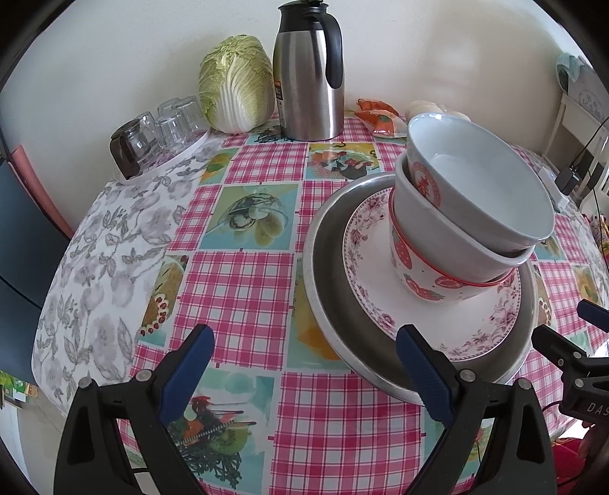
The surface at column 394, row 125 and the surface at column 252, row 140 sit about 27 cm from each other.
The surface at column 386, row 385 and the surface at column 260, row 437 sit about 12 cm from each other.
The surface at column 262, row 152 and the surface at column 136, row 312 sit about 32 cm from each other.
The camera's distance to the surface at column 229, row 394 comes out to 18 cm.
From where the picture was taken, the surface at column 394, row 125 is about 36 cm away.
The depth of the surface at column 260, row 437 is 15 cm.
